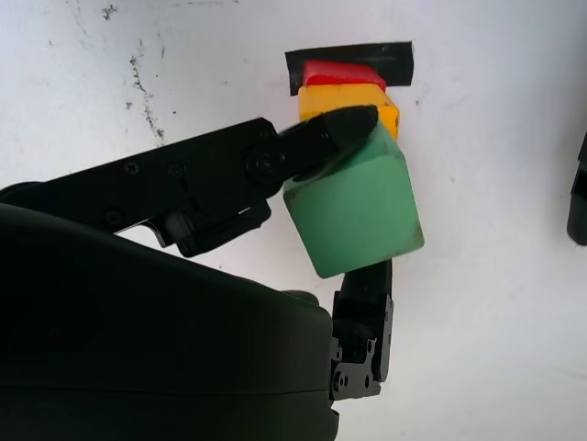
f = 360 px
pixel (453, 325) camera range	390 millimeters
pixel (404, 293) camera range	364 millimeters
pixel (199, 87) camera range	258 millimeters
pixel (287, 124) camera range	272 millimeters
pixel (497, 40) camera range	242 millimeters
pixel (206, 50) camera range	245 millimeters
